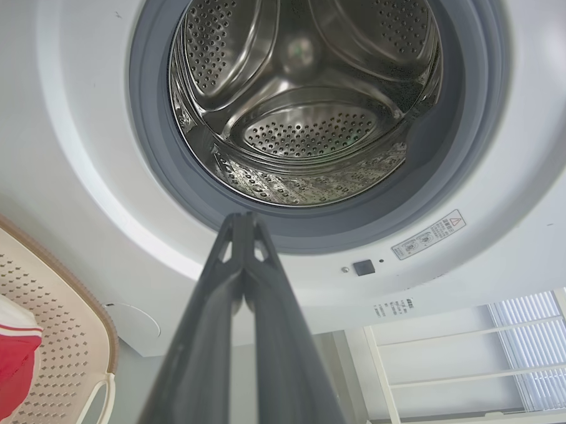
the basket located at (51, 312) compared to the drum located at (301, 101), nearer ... the basket
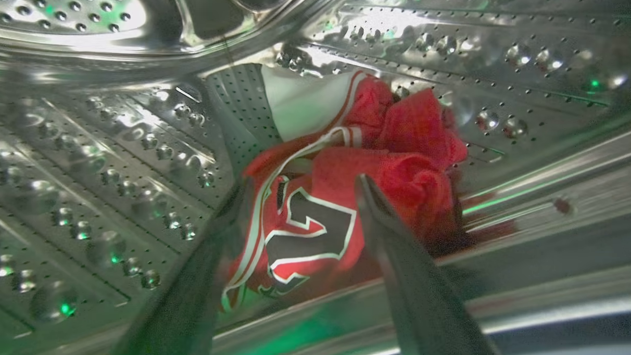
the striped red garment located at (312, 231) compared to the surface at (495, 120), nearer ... the striped red garment located at (312, 231)
